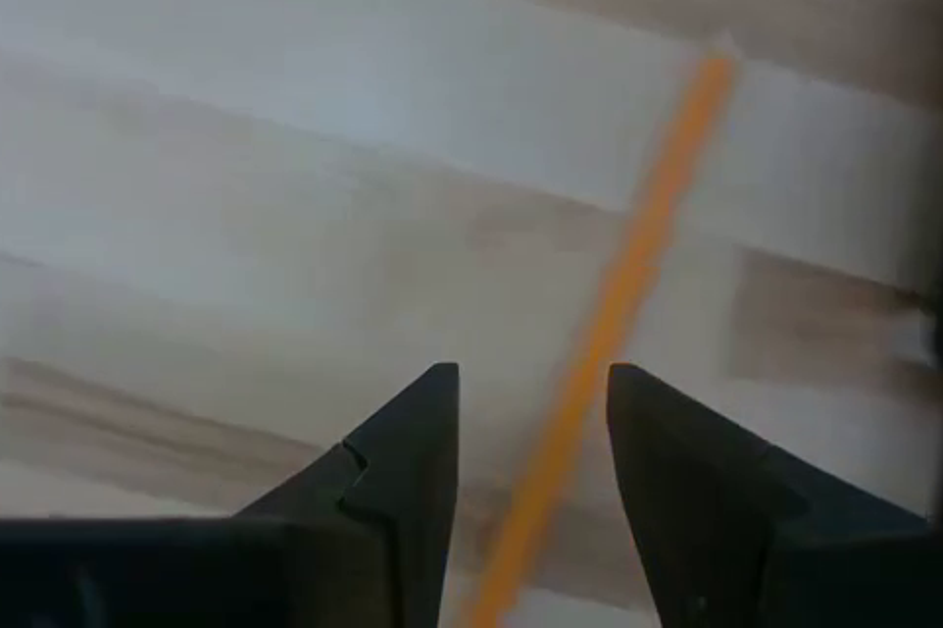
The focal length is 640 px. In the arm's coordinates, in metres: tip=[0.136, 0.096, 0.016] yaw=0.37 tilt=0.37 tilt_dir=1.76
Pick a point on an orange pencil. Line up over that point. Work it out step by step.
Orange pencil: at (616, 295)
Where the gripper would land: (510, 361)
Error right in the image: about 0.025 m
Error up in the image: about 0.015 m
Image right, in the arm's axes = (cos(yaw), sin(yaw)) = (cos(0.37), sin(0.37)) = (0.932, 0.362)
Image up, in the arm's axes = (-sin(yaw), cos(yaw)) = (-0.362, 0.932)
Move = error right * image right + error up * image up = 0.025 * (0.932, 0.362) + 0.015 * (-0.362, 0.932) = (0.018, 0.023) m
Target = tip + move = (0.136, 0.096) + (0.018, 0.023) = (0.154, 0.119) m
Distance to move = sqrt(0.018^2 + 0.023^2) = 0.029 m
Lined up already (within 0.02 m)? 0.029 >= 0.02, so no
